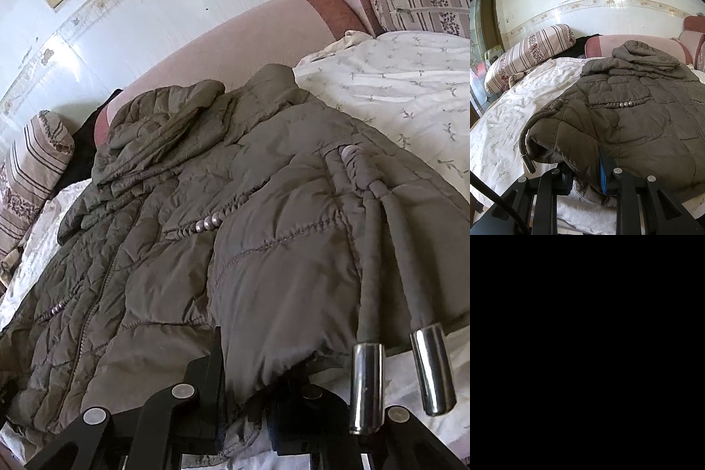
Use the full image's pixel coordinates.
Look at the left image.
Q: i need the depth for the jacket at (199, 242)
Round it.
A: 9 inches
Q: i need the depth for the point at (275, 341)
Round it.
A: 3 inches
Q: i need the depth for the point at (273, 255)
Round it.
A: 4 inches
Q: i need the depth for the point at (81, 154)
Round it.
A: 33 inches
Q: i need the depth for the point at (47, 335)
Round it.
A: 11 inches
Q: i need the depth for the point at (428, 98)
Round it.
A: 10 inches
